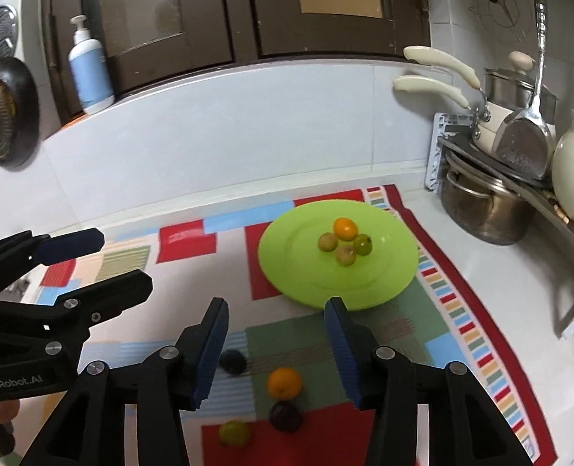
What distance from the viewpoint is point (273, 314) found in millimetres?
290

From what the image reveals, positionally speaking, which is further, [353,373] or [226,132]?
[226,132]

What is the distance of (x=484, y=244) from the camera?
1.116 ft

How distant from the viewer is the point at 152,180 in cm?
38.9

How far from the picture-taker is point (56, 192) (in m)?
0.346

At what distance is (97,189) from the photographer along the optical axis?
0.370 meters

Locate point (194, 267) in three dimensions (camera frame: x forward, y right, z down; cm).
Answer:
(36.3, -13.7, 5.1)

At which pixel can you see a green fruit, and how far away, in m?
(233,433), 0.164 m

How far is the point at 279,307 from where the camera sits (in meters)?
0.297

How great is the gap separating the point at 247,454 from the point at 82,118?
0.521m

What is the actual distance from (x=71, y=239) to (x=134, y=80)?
35.4 centimetres

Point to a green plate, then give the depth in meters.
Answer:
(390, 281), 0.294 meters

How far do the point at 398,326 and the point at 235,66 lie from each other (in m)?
0.442

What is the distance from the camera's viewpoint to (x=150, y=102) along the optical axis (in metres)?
0.312

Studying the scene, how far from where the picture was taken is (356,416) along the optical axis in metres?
0.187

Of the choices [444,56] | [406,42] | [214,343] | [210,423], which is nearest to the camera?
[214,343]

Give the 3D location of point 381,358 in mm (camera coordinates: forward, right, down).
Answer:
(73, 31, 41)

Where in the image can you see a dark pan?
(8, 113)

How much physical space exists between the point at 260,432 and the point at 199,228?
32.8cm

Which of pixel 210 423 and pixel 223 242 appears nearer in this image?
pixel 210 423
